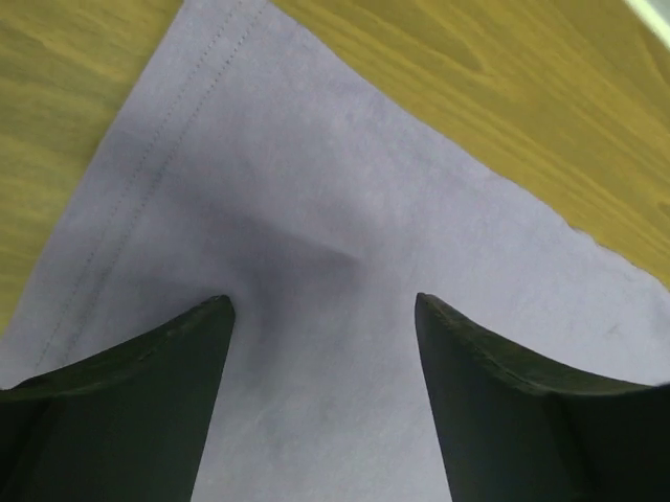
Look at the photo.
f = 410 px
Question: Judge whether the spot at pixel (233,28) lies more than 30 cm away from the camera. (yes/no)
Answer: no

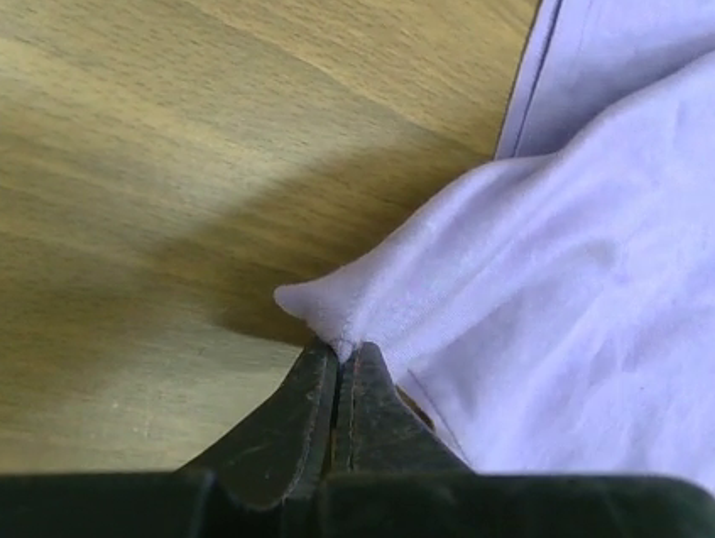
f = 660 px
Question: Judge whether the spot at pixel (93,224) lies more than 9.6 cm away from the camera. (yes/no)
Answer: yes

